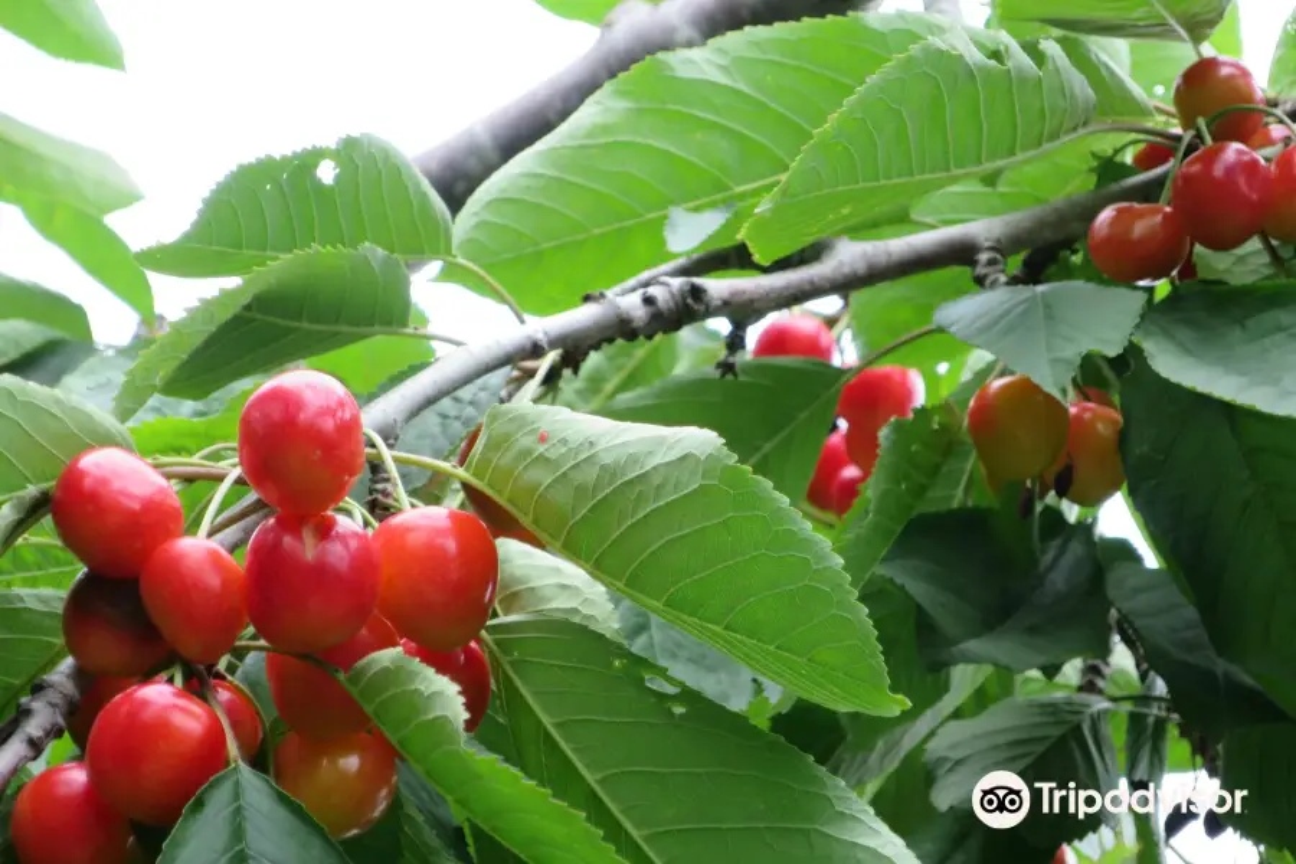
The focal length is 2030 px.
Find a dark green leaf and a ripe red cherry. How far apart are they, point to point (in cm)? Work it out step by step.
Dark green leaf: at (690, 543), depth ≈ 30.1 cm
Ripe red cherry: at (301, 442), depth ≈ 29.5 cm
Offset in the image plane ≈ 5.9 cm
Depth offset = 30.1 − 29.5 = 0.6 cm
Distance = √(offset in the image plane² + depth offset²) = √(5.9² + 0.6²) = 5.9 cm
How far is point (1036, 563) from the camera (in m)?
0.409
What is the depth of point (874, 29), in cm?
40.6
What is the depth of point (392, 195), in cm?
41.4
